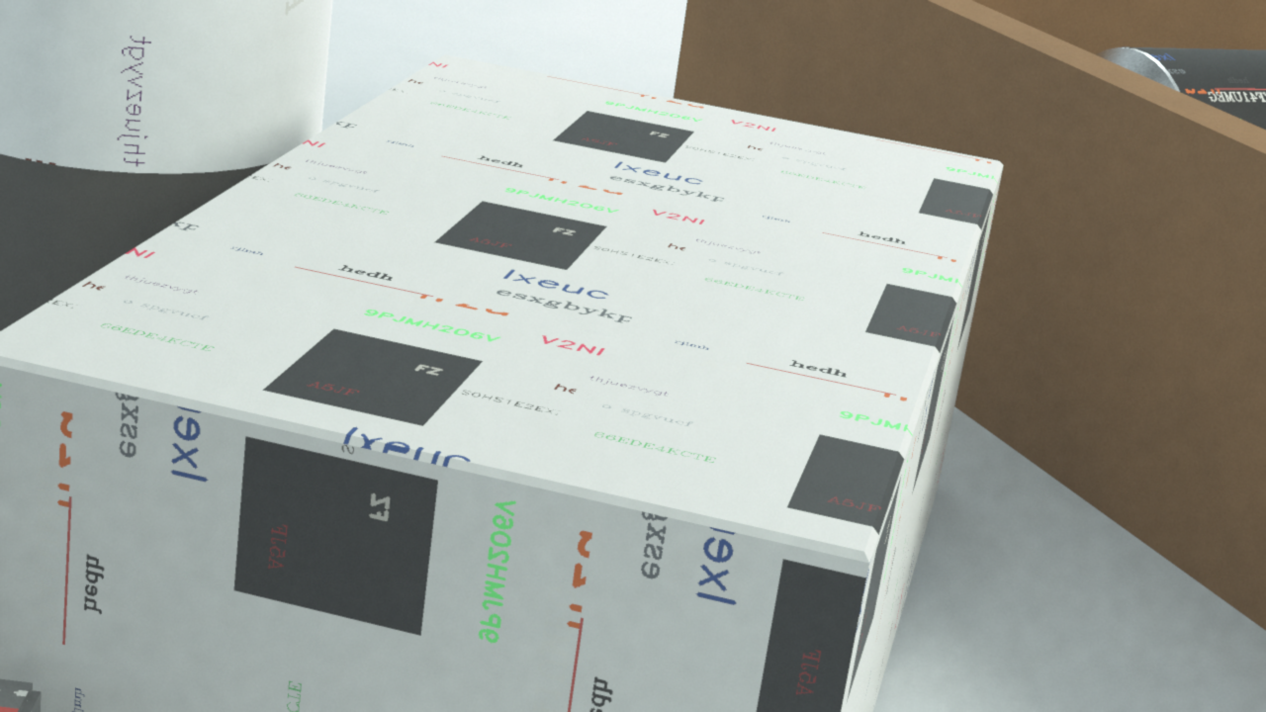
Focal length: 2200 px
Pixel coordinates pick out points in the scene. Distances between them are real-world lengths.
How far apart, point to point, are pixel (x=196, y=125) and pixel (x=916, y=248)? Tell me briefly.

approx 0.135 metres

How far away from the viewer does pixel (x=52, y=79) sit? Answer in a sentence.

The depth is 0.379 metres.

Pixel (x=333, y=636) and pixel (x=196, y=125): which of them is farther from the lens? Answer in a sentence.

That's pixel (x=196, y=125).

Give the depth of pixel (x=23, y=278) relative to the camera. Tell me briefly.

0.393 metres or so.

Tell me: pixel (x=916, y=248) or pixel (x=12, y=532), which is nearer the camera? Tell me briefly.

Pixel (x=12, y=532), by the look of it.

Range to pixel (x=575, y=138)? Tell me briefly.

0.359 metres or so.

